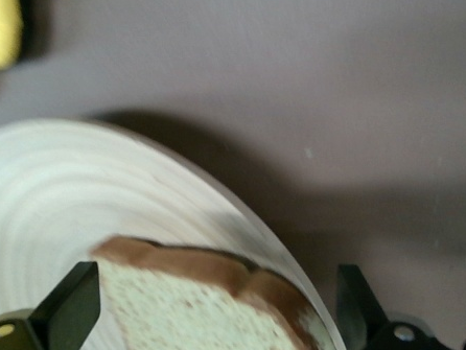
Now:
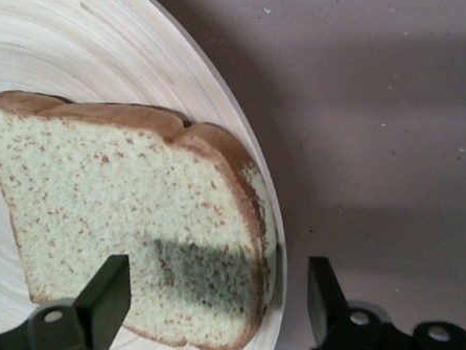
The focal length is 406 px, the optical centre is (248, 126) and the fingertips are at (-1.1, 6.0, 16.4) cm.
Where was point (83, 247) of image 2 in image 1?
out of view
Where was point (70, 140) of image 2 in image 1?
[160, 287]
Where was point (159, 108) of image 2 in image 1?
[226, 254]
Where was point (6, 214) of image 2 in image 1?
[121, 335]
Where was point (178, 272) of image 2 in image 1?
out of view
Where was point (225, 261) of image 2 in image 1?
out of view
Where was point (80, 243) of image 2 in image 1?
out of view
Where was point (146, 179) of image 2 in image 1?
[222, 323]
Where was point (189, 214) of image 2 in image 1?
out of view
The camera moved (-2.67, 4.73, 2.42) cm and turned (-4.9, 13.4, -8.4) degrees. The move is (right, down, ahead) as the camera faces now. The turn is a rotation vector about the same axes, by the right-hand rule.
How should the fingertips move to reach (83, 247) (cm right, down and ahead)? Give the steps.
Match in image 1: out of view, so can't triangulate
Estimated depth ≈ 18.5 cm
Right of the camera = (x - centre x) · depth / focal length = (83 - 248) · 18.5 / 406 = -7.5 cm
Down from the camera = (y - centre y) · depth / focal length = (247 - 126) · 18.5 / 406 = 5.5 cm
From the fingertips = (right, down, depth) - fingertips = (-7.5, 5.5, 18.5) - (-1.1, 6.0, 16.4) = (-6.4, -0.5, 2.1) cm
Would the fingertips close on that exact spot? no
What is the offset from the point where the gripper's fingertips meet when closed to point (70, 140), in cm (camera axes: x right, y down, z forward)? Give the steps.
Match in image 1: (160, 287)
Lens distortion: small
Corrected for the turn = (160, 287) rotated by (4.9, -13.4, 8.4) degrees = (36, 238)
Shift in y = 238 - 140 = 98 px
Pixels from centre = 238 - 126 = 112 px
Depth = (focal length · move down - pixels from centre · move ahead) / shift = (406 · 4.73 - 112 · 2.42) / 98 = (1920.38 - 271.04) / 98 = 1649.34 / 98 = 16.8 cm
Right of the camera = (x - centre x) · depth / focal length = (70 - 248) · 16.8 / 406 = -7.4 cm
Down from the camera = (y - centre y) · depth / focal length = (140 - 126) · 16.8 / 406 = 0.6 cm
From the fingertips = (right, down, depth) - fingertips = (-7.4, 0.6, 16.8) - (-1.1, 6.0, 16.4) = (-6.3, -5.4, 0.4) cm
Would the fingertips close on that exact spot? no
